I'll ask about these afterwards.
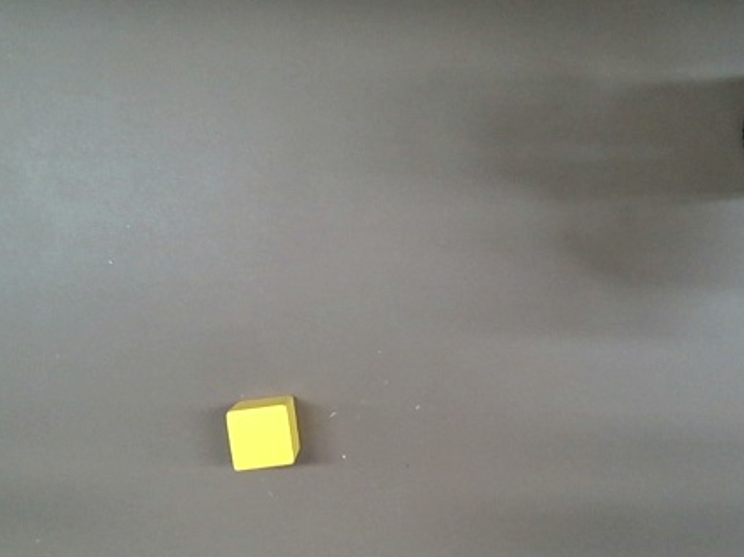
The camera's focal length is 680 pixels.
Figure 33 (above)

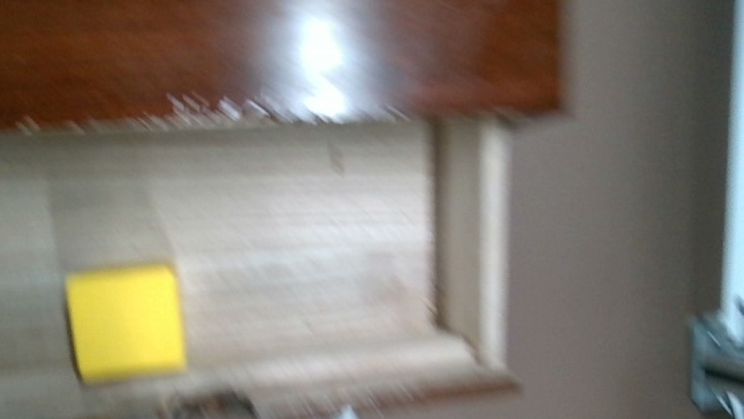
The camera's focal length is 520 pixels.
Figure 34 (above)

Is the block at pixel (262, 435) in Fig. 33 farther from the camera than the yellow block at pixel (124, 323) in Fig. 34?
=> Yes.
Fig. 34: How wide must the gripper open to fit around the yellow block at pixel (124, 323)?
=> ~56 mm.
